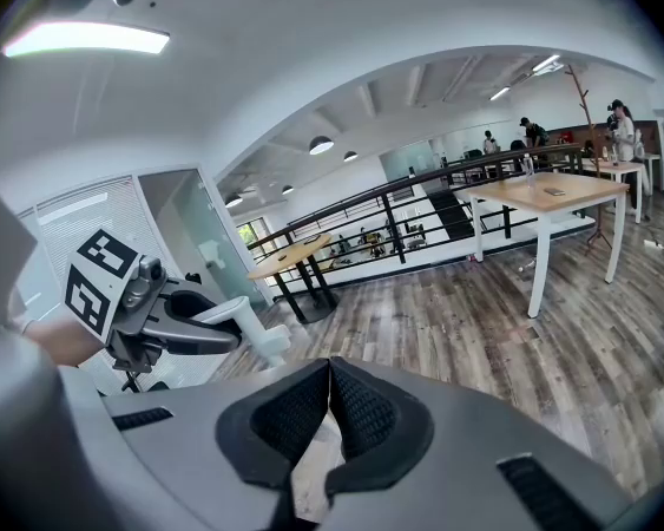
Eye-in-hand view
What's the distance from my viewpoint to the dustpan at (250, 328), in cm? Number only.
17.8
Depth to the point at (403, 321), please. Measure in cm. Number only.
134.2
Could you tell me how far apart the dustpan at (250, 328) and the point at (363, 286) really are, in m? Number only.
1.992
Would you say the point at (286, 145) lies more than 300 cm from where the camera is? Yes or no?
yes
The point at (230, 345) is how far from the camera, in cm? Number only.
16.7
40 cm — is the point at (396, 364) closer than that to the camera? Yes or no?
no
